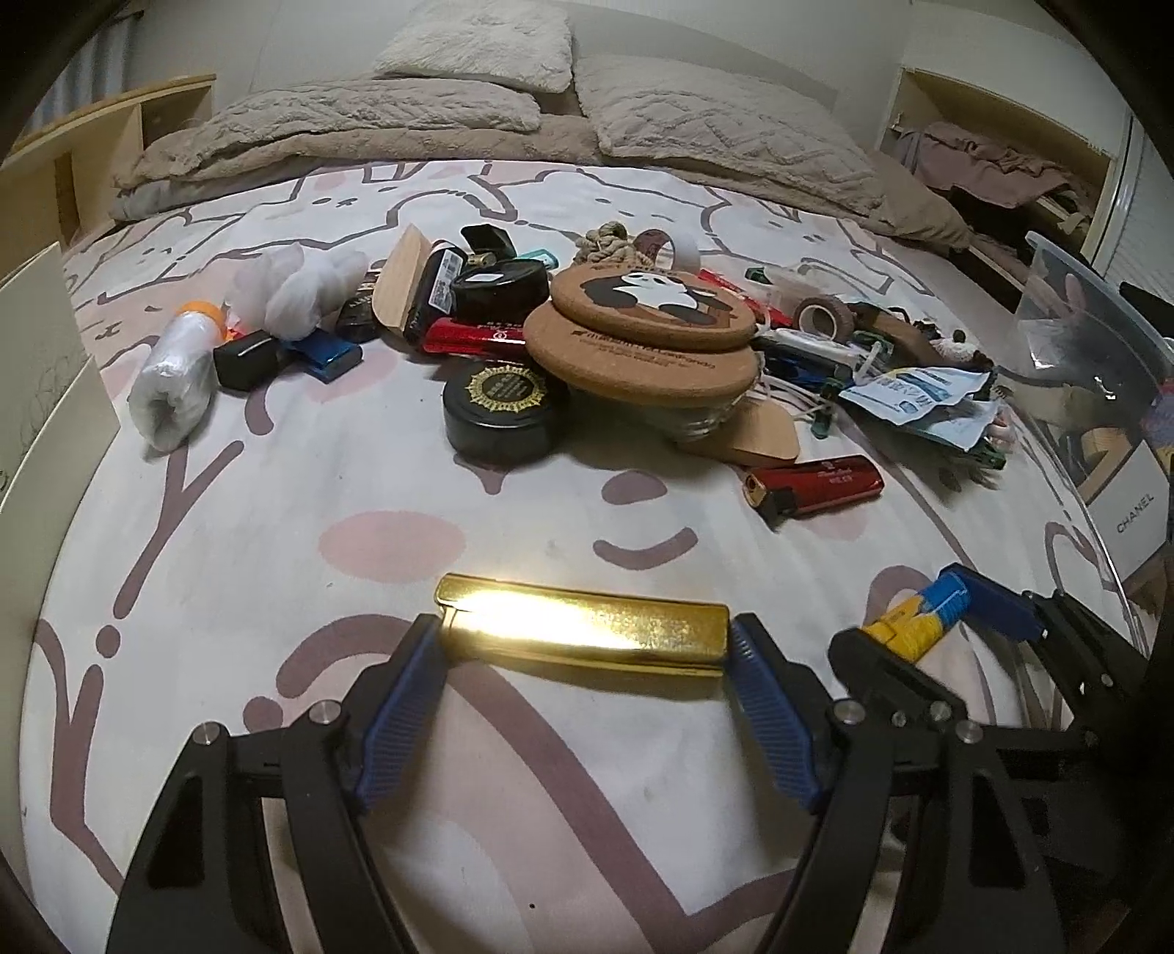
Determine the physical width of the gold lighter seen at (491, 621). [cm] The real width of the gold lighter seen at (491, 621) is roughly 1.9 cm.
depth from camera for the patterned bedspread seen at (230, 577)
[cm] From the lens, the patterned bedspread seen at (230, 577) is about 11.5 cm away.
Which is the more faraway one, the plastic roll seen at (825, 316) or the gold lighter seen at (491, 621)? Of the pair the plastic roll seen at (825, 316) and the gold lighter seen at (491, 621), the one farther out is the plastic roll.
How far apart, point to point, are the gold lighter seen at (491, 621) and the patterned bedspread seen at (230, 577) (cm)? Straight-line distance, the gold lighter seen at (491, 621) to the patterned bedspread seen at (230, 577): 9.4 cm.
